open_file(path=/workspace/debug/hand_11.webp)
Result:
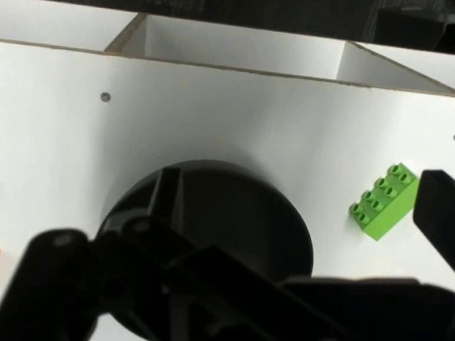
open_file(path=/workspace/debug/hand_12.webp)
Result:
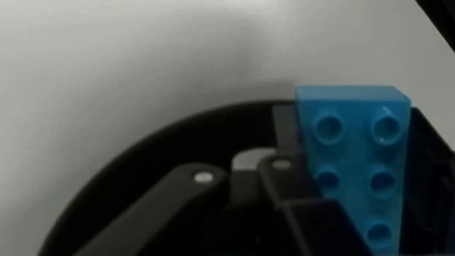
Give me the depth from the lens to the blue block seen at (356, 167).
About 0.16m
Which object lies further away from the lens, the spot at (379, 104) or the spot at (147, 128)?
The spot at (147, 128)
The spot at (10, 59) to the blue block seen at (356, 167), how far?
About 0.16m
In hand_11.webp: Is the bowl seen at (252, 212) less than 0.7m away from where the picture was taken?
Yes
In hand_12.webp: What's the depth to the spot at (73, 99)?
About 0.24m
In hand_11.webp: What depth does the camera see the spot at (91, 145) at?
About 0.35m
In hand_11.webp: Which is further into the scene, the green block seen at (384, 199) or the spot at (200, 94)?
The green block seen at (384, 199)
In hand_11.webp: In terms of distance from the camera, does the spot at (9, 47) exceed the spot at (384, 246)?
No
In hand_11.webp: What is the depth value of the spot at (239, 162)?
About 0.37m
